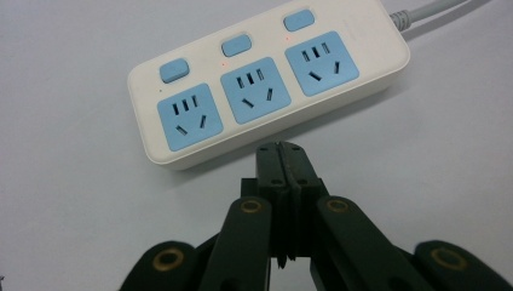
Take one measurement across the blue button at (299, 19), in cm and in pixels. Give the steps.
Real span ≈ 1.7 cm
Endpoints: (286, 25), (312, 15)
Span in pixels = √((312 − 286)² + (25 − 15)²) = 28 px
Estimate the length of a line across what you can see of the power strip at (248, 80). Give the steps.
Real span ≈ 16.3 cm
Endpoints: (139, 124), (392, 23)
Span in pixels = √((392 − 139)² + (124 − 23)²) = 272 px
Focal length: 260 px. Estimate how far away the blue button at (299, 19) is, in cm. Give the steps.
Distance = focal length × real span ÷ span in pixels = 260 × 1.7 ÷ 28 = 15.8 cm
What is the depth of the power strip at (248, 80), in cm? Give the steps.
Distance = focal length × real span ÷ span in pixels = 260 × 16.3 ÷ 272 = 15.6 cm
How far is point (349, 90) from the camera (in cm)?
15.0
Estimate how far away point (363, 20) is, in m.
0.158
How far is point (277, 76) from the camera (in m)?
0.155
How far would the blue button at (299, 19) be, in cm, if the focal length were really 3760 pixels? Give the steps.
Distance = focal length × real span ÷ span in pixels = 3760 × 1.7 ÷ 28 = 228.3 cm
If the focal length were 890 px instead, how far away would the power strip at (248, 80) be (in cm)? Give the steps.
Distance = focal length × real span ÷ span in pixels = 890 × 16.3 ÷ 272 = 53.3 cm
